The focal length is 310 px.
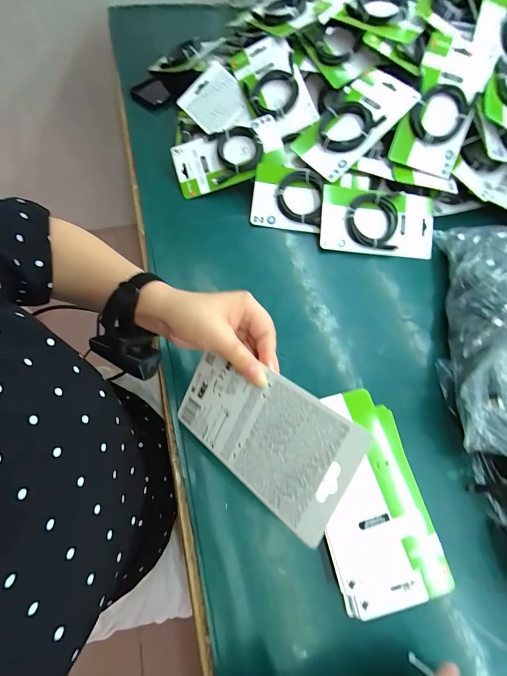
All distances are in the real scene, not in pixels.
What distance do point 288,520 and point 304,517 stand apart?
0.047 feet

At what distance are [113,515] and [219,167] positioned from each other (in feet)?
1.665

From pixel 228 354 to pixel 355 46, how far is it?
1.990ft

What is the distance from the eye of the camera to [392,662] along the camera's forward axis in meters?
0.274

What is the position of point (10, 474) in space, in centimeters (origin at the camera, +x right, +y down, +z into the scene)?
(-14.7, 8.2, 18.5)

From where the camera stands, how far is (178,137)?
55.8 centimetres

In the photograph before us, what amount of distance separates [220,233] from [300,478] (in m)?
0.380

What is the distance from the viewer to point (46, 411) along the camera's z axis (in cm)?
21.6

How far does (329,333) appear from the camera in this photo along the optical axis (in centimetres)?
41.8

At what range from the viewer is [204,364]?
31.5cm

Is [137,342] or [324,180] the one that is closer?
[137,342]

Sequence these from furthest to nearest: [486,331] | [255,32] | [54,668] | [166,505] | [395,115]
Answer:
[255,32], [395,115], [166,505], [486,331], [54,668]

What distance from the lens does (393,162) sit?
496 millimetres

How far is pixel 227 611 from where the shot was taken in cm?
28.5

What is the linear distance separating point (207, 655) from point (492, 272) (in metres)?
0.532

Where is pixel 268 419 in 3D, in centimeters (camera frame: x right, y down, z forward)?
(1.3, 7.1, 26.7)

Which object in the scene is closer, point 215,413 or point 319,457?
point 319,457

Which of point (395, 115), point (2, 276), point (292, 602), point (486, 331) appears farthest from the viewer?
point (395, 115)

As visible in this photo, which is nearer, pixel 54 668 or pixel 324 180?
pixel 54 668

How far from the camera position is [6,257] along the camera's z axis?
0.834ft

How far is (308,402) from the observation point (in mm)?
249

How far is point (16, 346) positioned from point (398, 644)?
0.413 m

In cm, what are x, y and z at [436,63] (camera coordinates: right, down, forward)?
(28.4, -42.6, 47.6)
